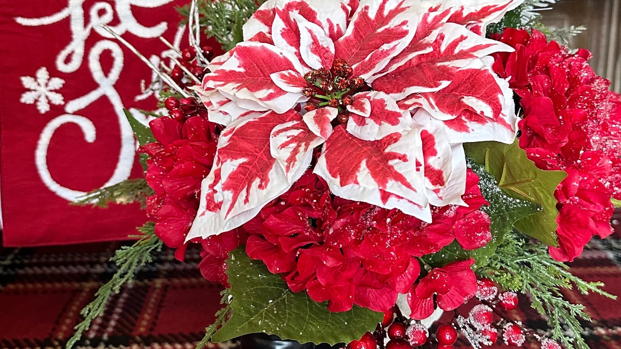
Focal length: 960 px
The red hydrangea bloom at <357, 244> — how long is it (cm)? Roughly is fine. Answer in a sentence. Taking its longest dimension, the red hydrangea bloom at <357, 244> measures about 17 centimeters.
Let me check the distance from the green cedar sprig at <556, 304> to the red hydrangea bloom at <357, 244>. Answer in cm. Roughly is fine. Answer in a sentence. From the green cedar sprig at <556, 304> to the red hydrangea bloom at <357, 244> it is 22 centimeters.
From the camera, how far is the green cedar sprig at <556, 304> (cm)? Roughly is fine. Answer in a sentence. The depth of the green cedar sprig at <556, 304> is 77 centimeters.
